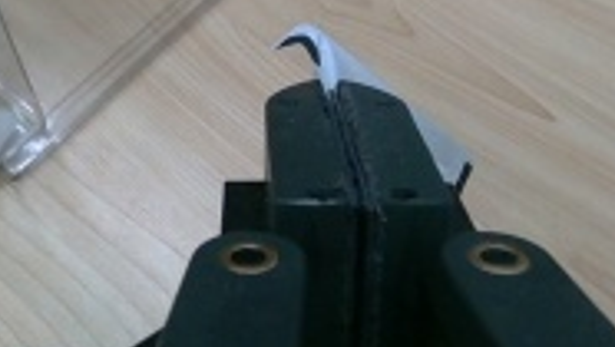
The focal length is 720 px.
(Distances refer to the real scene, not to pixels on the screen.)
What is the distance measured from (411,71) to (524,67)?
51mm

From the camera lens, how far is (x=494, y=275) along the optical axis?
7.1 cm

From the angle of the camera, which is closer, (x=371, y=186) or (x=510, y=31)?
(x=371, y=186)

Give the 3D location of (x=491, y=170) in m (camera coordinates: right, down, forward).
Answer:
(0.075, -0.002, 0.301)

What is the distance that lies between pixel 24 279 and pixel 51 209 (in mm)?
29

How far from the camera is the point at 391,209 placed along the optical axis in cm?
8.0

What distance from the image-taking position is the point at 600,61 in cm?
33.0

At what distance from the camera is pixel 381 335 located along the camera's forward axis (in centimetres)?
8.3

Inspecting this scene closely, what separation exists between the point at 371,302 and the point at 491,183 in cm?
22.5

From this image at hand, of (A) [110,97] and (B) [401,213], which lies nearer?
(B) [401,213]

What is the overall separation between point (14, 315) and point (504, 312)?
23.2cm

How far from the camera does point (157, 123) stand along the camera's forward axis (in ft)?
0.98

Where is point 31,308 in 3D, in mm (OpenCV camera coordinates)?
(-100, 49, 261)

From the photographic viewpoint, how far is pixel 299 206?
3.20 inches

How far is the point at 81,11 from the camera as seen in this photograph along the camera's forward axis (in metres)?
0.26

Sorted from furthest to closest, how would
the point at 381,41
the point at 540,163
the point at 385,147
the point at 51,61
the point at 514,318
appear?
1. the point at 381,41
2. the point at 540,163
3. the point at 51,61
4. the point at 385,147
5. the point at 514,318

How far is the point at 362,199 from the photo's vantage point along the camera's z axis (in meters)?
0.08
